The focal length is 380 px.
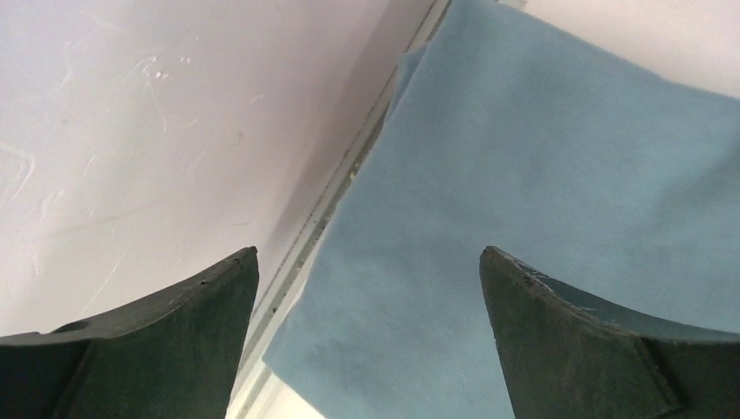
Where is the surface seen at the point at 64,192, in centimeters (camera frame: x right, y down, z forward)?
(-13.2, -0.7, 15.9)

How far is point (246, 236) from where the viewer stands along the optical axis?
0.28 m

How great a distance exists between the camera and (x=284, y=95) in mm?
232

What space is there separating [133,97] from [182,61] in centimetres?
2.6

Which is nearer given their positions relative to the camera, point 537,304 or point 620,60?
point 537,304

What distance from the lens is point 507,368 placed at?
120 mm

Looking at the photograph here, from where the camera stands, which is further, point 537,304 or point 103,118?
point 103,118

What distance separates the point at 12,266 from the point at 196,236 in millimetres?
92

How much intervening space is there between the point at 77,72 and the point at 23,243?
0.08 meters

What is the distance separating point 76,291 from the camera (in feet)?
0.63

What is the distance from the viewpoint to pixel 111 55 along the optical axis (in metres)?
0.14

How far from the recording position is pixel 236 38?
183 mm

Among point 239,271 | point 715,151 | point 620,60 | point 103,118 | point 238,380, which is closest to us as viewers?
point 239,271

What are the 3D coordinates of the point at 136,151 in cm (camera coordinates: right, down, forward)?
(-11.1, -2.8, 17.6)

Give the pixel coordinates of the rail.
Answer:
(336, 201)

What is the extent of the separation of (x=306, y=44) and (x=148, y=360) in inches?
7.70

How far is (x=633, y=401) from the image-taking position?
0.06m

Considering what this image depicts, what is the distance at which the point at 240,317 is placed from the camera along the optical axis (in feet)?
0.41
